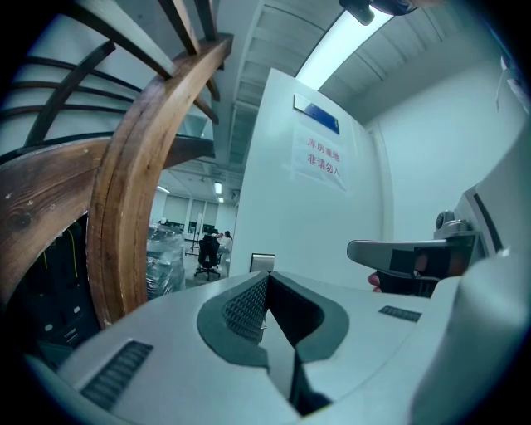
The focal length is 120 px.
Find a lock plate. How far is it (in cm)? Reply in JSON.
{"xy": [261, 263], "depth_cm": 33.3}
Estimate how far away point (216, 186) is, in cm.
315.0
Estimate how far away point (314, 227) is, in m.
0.411
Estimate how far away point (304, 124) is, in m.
0.436
